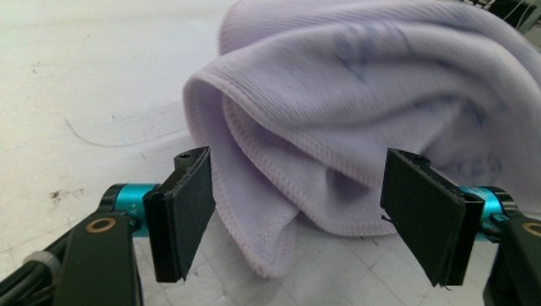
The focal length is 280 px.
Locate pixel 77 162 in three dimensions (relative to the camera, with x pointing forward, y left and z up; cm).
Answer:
(14.1, 9.9, -0.5)

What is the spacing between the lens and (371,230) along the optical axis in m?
0.133

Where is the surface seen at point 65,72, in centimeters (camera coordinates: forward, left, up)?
(19.1, 14.2, 5.6)

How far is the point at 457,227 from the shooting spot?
0.069 m

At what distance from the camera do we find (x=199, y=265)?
0.117m

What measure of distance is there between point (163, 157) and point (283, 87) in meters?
0.090

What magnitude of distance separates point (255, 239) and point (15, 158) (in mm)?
125

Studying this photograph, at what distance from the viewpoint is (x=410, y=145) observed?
0.400 ft

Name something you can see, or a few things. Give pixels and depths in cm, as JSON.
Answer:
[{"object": "towel", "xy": [332, 120], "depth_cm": 10.6}]

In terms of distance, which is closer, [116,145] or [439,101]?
[439,101]

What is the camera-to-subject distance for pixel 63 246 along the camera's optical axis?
6.3cm

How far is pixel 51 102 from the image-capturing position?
0.167 metres

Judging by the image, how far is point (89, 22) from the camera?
0.809 feet

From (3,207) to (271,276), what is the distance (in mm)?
118

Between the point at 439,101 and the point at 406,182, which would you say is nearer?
the point at 406,182

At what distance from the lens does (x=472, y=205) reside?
0.221 ft

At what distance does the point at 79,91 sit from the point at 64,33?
8.6 cm

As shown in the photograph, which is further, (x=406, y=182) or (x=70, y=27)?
(x=70, y=27)
